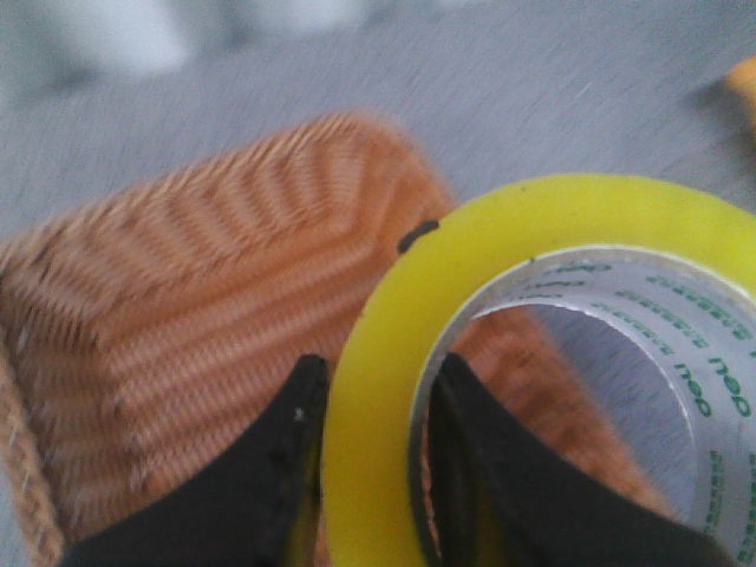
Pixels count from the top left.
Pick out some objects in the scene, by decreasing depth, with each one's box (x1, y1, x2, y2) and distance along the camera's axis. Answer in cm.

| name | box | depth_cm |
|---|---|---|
| brown plastic basket | [0, 115, 664, 567] | 33.0 |
| yellow object | [322, 175, 756, 567] | 9.2 |

